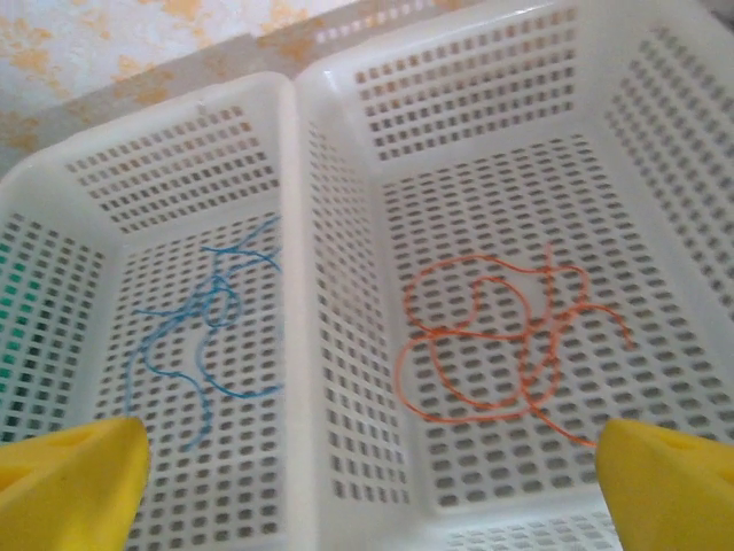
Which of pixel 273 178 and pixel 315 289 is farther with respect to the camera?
pixel 273 178

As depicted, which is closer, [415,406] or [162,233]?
[415,406]

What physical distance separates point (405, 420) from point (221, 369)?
14.4cm

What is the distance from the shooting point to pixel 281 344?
0.329 meters

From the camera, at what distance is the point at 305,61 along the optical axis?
1.338ft

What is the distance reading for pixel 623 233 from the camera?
12.19 inches

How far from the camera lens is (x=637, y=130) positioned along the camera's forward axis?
31.6 centimetres

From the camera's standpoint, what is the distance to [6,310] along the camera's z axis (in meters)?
0.305

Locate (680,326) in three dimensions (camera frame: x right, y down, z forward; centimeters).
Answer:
(18.8, 3.3, 27.0)

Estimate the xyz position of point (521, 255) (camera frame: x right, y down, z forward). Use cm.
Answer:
(10.7, -1.2, 32.1)

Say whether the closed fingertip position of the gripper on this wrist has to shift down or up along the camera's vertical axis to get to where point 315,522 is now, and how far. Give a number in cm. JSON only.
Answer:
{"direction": "down", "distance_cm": 6.2}

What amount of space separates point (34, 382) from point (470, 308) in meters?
0.308

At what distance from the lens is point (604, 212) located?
0.322m

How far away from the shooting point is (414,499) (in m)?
0.257

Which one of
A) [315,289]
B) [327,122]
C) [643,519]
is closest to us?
[643,519]

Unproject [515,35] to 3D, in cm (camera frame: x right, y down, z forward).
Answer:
(10.9, -17.9, 33.7)

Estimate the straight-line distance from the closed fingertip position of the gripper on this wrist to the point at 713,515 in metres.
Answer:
0.057

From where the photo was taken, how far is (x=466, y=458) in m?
0.267

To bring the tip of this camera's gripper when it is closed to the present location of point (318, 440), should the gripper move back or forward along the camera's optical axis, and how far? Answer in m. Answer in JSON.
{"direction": "forward", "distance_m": 0.099}

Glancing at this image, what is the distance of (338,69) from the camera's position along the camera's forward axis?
33.2cm

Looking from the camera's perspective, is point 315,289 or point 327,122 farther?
point 327,122

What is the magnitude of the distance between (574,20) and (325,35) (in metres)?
0.203

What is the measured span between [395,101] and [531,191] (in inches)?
5.12

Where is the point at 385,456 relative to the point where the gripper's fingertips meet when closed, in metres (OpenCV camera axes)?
(0.007, 0.066, 0.151)

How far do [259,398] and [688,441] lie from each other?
0.274m

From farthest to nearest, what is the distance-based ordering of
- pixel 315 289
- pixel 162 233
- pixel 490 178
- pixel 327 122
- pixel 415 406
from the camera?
pixel 162 233
pixel 490 178
pixel 327 122
pixel 415 406
pixel 315 289

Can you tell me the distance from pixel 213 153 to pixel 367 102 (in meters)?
0.134
